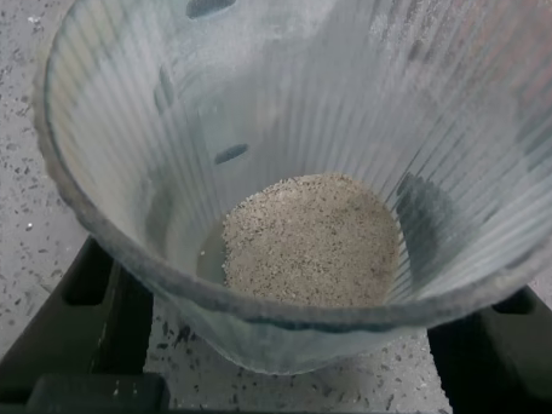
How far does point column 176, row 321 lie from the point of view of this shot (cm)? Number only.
14.9

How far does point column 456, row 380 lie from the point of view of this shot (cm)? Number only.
8.9

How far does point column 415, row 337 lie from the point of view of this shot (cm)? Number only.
15.7

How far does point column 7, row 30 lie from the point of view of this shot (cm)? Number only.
20.6

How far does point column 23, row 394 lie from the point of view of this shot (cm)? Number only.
6.0

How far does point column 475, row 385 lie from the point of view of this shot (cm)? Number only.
8.2

